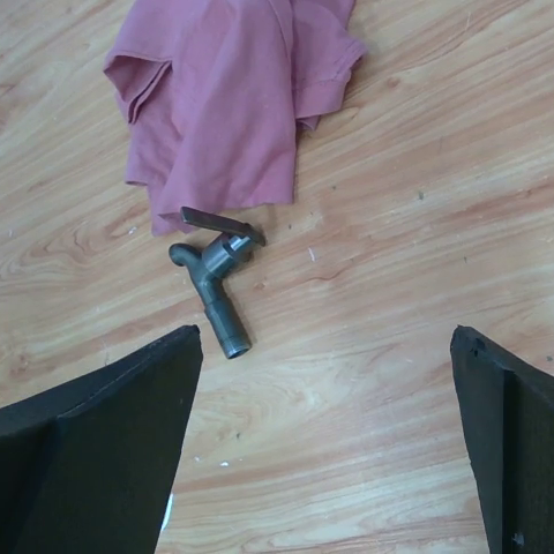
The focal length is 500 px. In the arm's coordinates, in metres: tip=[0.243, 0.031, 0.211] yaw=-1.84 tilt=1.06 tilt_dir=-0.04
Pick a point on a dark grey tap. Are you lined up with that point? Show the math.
Dark grey tap: at (211, 262)
Spot straight below the gripper: (449, 345)
Gap right in the image ≈ -0.171 m
Gap up in the image ≈ 0.061 m
Image right, in the arm's axes = (cos(yaw), sin(yaw)) = (cos(-1.84), sin(-1.84)) = (-0.266, -0.964)
Image up, in the arm's axes = (-sin(yaw), cos(yaw)) = (0.964, -0.266)
Move = gap right × image right + gap up × image up = -0.171 × (-0.266, -0.964) + 0.061 × (0.964, -0.266) = (0.104, 0.149) m
Goal = tip + move = (0.243, 0.031) + (0.104, 0.149) = (0.347, 0.180) m
Distance to move = √(0.104² + 0.149²) = 0.182 m
Lined up (within 0.02 m)? 0.182 ≥ 0.02, so no
